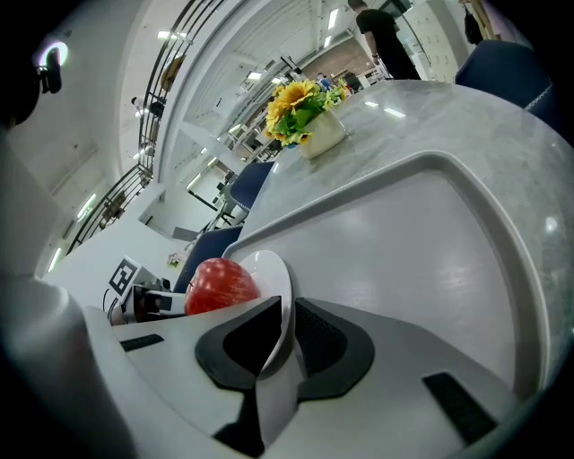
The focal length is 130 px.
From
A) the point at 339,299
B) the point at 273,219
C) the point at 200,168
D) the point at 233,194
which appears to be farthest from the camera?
the point at 200,168

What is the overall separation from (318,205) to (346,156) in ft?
0.467

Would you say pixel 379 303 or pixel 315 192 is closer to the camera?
pixel 379 303

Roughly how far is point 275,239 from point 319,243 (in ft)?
0.265

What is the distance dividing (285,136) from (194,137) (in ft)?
9.937

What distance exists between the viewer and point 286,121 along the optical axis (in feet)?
0.740

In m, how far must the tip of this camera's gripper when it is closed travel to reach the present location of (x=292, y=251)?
0.068

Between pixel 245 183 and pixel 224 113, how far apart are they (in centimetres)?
223.0

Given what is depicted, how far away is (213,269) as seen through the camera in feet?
0.405

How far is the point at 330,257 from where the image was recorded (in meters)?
0.125

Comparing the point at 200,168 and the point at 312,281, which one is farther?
the point at 200,168

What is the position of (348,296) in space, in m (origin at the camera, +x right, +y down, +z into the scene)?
(0.047, 0.050, 0.094)

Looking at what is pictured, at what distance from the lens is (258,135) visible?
2074 millimetres

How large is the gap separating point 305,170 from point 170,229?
4763 millimetres

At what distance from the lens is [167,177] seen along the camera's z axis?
2933 millimetres

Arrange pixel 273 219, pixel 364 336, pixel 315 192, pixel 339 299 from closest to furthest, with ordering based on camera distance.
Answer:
pixel 364 336 → pixel 339 299 → pixel 315 192 → pixel 273 219

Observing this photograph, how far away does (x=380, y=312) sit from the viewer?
0.236 ft

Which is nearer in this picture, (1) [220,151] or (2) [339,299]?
(2) [339,299]

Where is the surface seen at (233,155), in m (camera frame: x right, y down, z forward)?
(-1.080, -1.529, 2.406)

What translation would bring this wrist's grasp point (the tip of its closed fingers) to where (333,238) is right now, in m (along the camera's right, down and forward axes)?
(0.054, -0.046, 0.028)

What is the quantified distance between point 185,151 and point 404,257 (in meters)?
4.670

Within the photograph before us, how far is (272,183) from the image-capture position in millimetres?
442

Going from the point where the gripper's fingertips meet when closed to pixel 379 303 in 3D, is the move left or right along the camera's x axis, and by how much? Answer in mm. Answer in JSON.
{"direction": "right", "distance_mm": 70}

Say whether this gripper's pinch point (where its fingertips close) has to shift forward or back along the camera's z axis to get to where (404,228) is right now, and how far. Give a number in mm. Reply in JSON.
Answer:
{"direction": "back", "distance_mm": 20}

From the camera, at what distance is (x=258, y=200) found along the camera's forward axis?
439mm

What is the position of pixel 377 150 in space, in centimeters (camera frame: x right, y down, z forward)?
(14.0, -12.7, 17.0)

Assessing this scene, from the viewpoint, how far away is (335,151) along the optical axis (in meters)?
0.256
